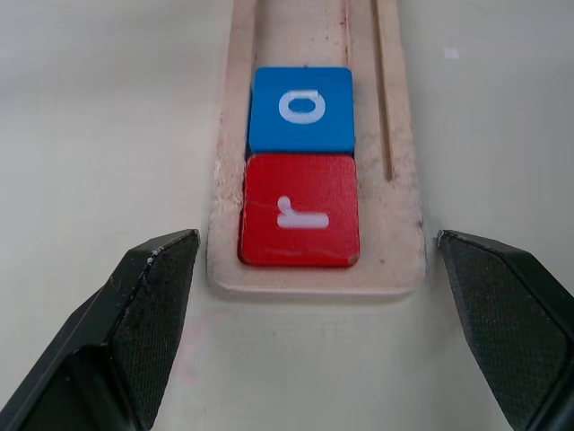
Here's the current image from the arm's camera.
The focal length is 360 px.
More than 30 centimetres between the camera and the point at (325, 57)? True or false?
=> false
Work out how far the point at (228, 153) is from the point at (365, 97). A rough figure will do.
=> 5 centimetres
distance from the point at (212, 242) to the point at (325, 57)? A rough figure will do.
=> Roughly 8 centimetres in a straight line.
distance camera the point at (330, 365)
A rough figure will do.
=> 10 centimetres or so.
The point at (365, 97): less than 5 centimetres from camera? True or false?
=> false
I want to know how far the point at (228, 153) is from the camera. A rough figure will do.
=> Around 11 centimetres.
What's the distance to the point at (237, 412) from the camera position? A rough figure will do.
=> 9 centimetres, roughly.
